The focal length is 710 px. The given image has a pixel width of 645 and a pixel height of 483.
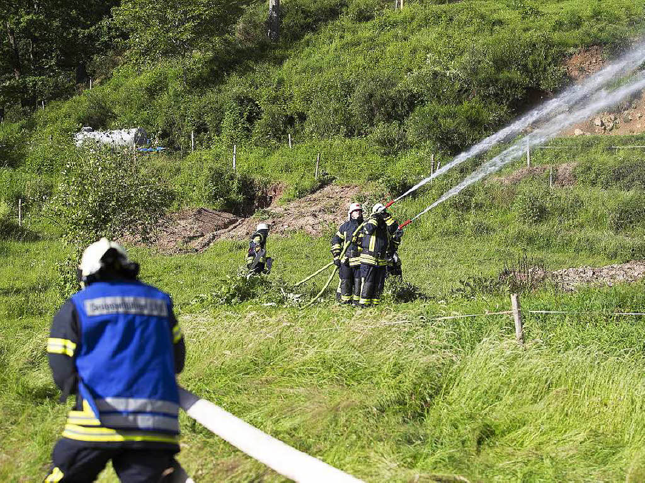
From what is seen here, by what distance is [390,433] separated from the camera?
5.06 m

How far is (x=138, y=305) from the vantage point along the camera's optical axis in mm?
3248

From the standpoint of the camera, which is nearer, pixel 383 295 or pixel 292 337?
pixel 292 337

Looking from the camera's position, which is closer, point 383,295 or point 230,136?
point 383,295

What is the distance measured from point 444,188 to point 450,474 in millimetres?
16557

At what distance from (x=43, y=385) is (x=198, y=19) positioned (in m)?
29.2

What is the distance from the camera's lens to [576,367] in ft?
19.6

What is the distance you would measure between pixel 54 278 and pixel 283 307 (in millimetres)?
8160

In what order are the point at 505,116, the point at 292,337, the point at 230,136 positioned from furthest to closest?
the point at 230,136 → the point at 505,116 → the point at 292,337

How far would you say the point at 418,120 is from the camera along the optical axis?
22.9 meters

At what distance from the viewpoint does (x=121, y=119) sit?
107 feet

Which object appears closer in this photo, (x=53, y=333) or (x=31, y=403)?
(x=53, y=333)

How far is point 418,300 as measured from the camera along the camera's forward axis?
10.2 meters

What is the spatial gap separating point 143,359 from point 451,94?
2287cm

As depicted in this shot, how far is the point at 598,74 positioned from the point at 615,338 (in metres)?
21.7

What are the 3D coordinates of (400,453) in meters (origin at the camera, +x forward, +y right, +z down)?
(4.79, 0.53, 1.44)

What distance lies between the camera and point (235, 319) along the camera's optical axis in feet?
26.2

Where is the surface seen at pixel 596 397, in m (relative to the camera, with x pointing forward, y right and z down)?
(5.66, 2.20, 1.25)

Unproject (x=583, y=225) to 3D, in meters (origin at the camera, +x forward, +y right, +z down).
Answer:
(17.78, 6.58, -0.41)

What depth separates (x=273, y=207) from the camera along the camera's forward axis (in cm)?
2231

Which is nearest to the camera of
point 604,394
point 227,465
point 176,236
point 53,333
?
point 53,333

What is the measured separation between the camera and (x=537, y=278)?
11586 millimetres

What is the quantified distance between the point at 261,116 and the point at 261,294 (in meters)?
19.2
